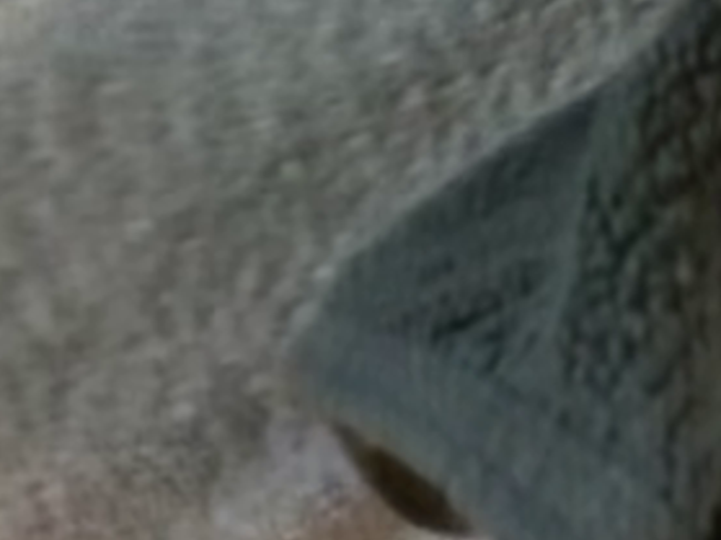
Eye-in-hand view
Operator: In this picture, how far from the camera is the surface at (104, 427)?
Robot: 304 millimetres
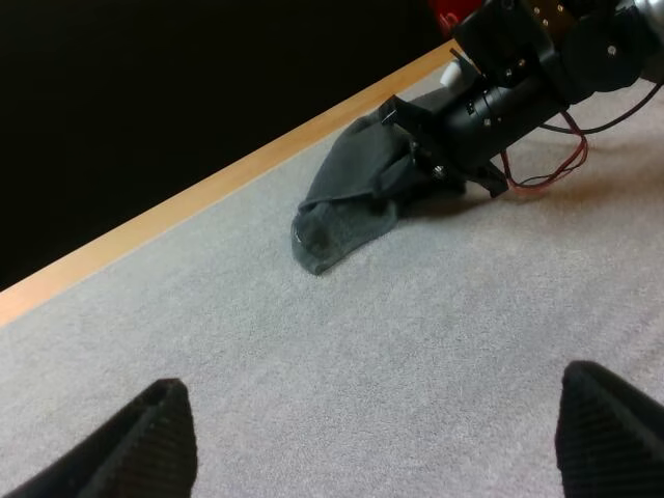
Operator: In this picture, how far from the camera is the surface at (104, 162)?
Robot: 759 millimetres
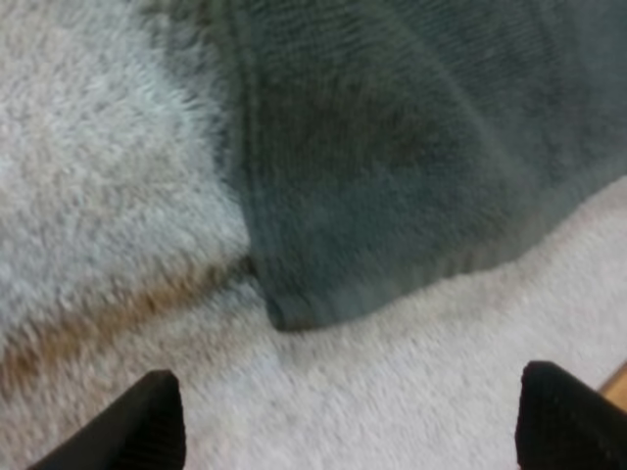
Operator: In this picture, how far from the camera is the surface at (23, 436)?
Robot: 127 millimetres
